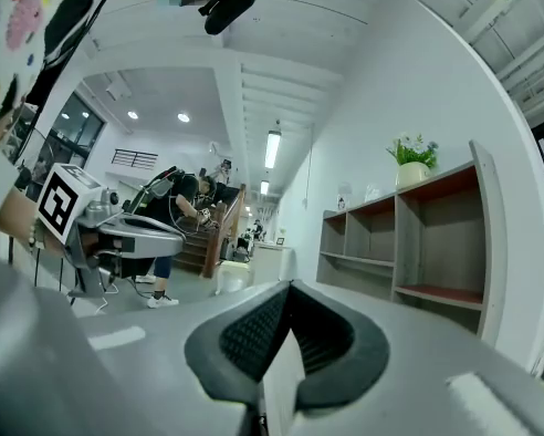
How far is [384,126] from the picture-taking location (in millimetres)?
654

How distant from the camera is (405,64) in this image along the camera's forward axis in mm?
446

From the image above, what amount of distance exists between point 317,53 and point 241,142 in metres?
2.09

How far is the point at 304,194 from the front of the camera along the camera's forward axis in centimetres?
215.8

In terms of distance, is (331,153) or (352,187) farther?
(331,153)

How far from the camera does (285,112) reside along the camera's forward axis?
2167 millimetres

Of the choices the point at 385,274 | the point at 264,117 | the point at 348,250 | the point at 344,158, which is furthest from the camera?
the point at 264,117

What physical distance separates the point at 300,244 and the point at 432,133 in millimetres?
1726

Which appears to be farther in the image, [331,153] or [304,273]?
[304,273]

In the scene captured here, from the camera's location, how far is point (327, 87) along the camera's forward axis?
1.60 m

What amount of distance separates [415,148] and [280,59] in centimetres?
163.4

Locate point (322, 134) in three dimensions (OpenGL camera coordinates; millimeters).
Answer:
(576, 971, -1729)

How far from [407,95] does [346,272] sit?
96.2 centimetres

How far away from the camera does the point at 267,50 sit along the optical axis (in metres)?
1.19

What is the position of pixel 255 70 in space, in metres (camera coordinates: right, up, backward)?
(-0.244, 1.773, -1.577)

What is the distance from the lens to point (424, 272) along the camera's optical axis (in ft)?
1.29

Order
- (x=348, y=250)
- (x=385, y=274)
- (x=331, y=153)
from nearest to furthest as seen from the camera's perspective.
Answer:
(x=385, y=274), (x=348, y=250), (x=331, y=153)

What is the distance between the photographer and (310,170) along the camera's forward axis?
2.06 meters

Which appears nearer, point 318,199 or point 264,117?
point 318,199

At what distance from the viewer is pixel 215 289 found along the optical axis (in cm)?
221.9

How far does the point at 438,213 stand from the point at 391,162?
1.093ft

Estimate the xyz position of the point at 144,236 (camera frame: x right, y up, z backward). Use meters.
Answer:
(-0.148, -0.024, -0.173)

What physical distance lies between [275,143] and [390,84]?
6.359 ft
